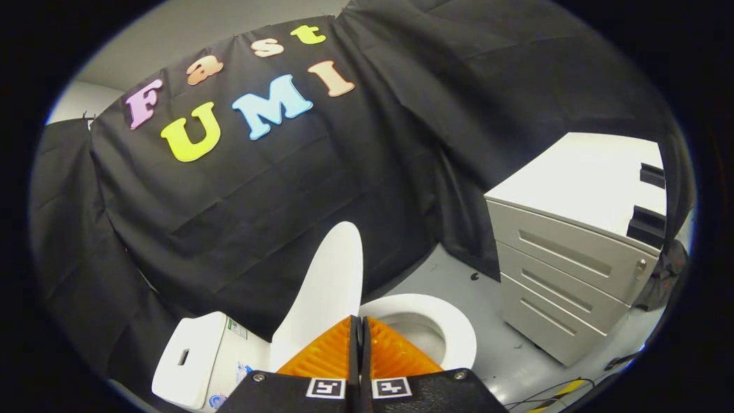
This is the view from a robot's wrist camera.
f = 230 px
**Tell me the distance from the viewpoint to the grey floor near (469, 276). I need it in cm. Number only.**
86.3

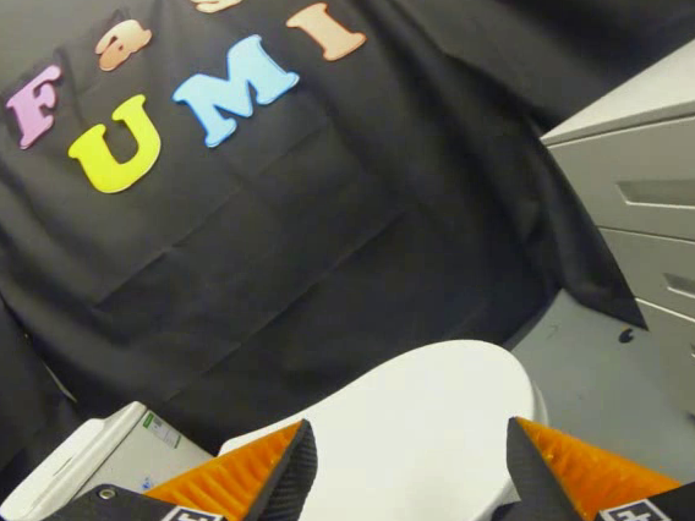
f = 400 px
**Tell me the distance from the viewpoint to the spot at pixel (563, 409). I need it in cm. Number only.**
66.4

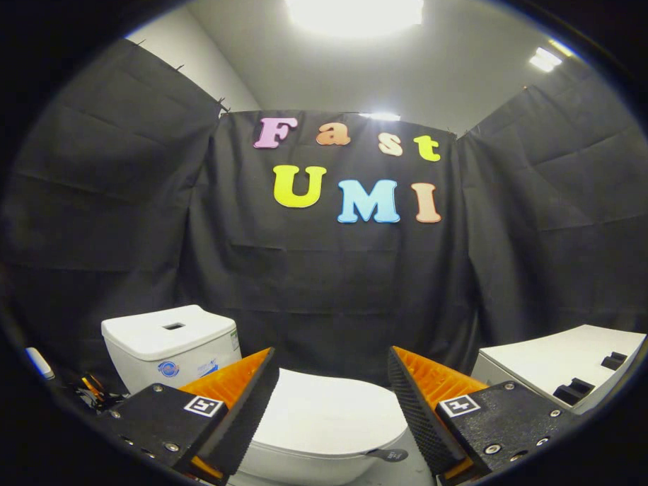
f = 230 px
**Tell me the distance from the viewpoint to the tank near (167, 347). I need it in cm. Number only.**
32.6

